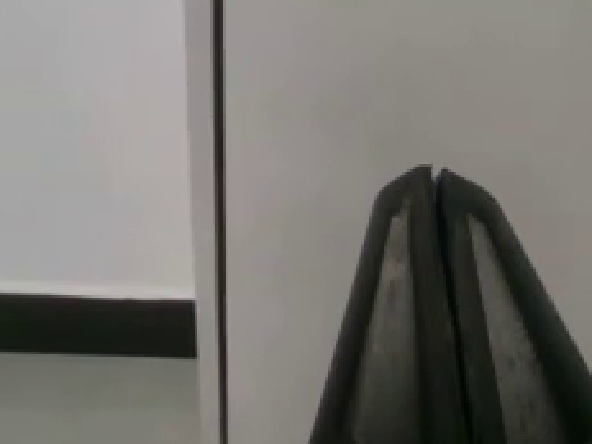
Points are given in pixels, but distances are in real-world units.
As the crow flies, the spot at pixel (549, 162) to the spot at pixel (139, 129) is 33.7 cm.
As the crow flies, the spot at pixel (137, 381) to the spot at pixel (170, 85) is 24.6 cm.
As the crow flies, the spot at pixel (506, 150) to the spot at pixel (126, 347) is 46.1 cm.
The spot at pixel (139, 129) sits 55.2 cm from the camera.
Of the spot at pixel (506, 150) and the spot at pixel (126, 347), nearest the camera position is the spot at pixel (506, 150).
From where the picture was taken, the spot at pixel (137, 381) is about 65.7 cm away.
The z-distance from the camera to the spot at pixel (170, 85) is 53.2 cm.
